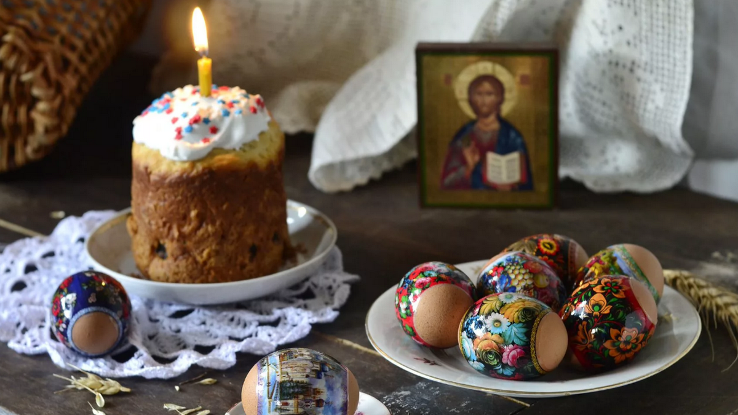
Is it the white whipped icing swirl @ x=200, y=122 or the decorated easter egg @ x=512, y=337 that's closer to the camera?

The decorated easter egg

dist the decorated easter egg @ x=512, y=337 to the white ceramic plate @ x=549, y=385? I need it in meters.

0.031 m

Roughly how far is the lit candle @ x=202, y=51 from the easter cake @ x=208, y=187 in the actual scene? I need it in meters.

0.092 m

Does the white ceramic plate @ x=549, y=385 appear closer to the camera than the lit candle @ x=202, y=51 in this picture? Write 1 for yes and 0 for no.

1

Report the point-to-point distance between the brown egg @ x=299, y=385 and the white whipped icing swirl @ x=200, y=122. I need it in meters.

0.230 m

